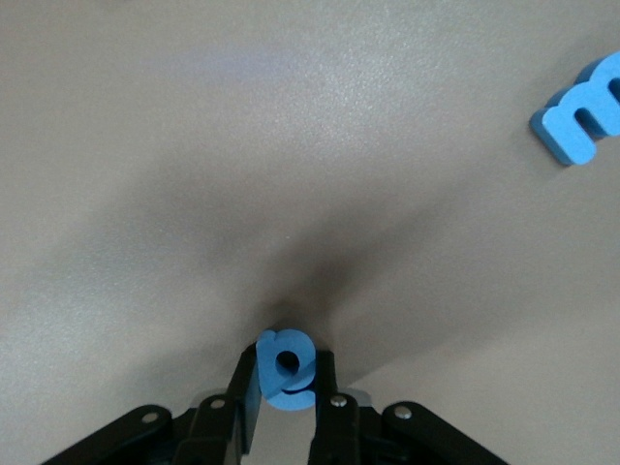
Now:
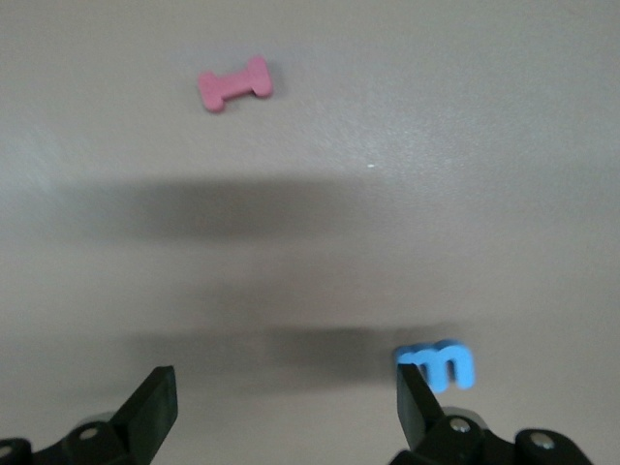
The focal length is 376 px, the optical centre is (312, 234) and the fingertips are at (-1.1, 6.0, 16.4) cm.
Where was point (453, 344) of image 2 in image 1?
[605, 57]
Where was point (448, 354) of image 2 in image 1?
[604, 73]
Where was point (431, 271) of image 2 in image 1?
out of view
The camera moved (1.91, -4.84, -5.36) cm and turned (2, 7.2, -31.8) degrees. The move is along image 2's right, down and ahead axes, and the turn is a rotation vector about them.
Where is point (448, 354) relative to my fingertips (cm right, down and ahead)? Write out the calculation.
Match in image 1: (604, 73)
Lens distortion: small
With the camera's turn undone = (604, 73) rotated by (-2, -7.2, 31.8) degrees = (567, 249)
Parallax in x = 567 - 448 = 119 px
Pixels from centre = 567 - 312 = 255 px
Depth = (focal length · move right - pixels from centre · move ahead) / parallax = (376 · 1.91 - 255 · (-5.36)) / 119 = (718.16 - (-1366.8)) / 119 = 2084.96 / 119 = 17.5 cm
Right of the camera = (x - centre x) · depth / focal length = (448 - 312) · 17.5 / 376 = 6.3 cm
Down from the camera = (y - centre y) · depth / focal length = (354 - 234) · 17.5 / 376 = 5.6 cm
From the fingertips = (right, down, depth) - fingertips = (6.3, 5.6, 17.5) - (-1.1, 6.0, 16.4) = (7.4, -0.4, 1.1) cm
Between the fingers? no
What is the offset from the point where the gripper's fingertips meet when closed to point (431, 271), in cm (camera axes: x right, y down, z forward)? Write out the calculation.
Match in image 1: out of view, so can't triangulate
Depth by eye ≈ 18.7 cm
Right of the camera = (x - centre x) · depth / focal length = (431 - 312) · 18.7 / 376 = 5.9 cm
Down from the camera = (y - centre y) · depth / focal length = (271 - 234) · 18.7 / 376 = 1.8 cm
From the fingertips = (right, down, depth) - fingertips = (5.9, 1.8, 18.7) - (-1.1, 6.0, 16.4) = (7.0, -4.2, 2.3) cm
Between the fingers? no
